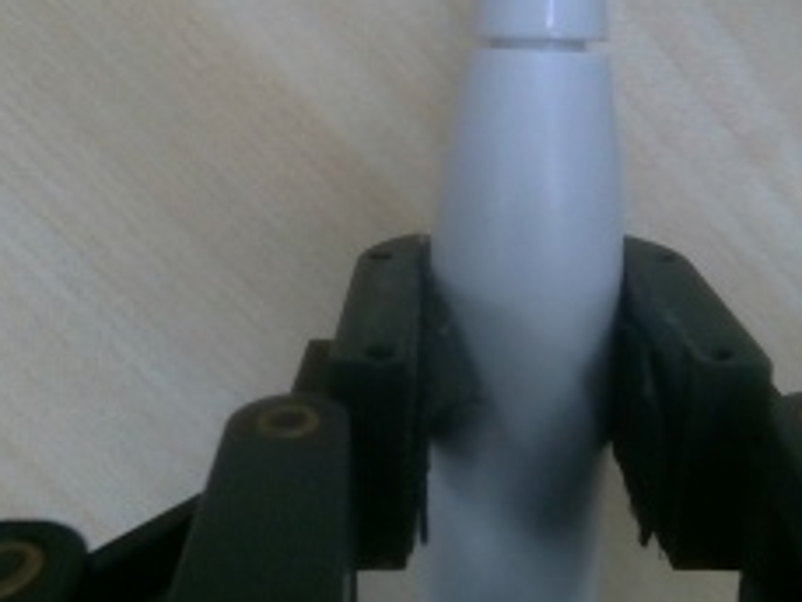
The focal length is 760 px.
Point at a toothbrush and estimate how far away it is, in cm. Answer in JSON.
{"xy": [530, 225], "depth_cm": 8.3}
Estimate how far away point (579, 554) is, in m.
0.095
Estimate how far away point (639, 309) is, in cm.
8.7
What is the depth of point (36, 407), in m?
0.130
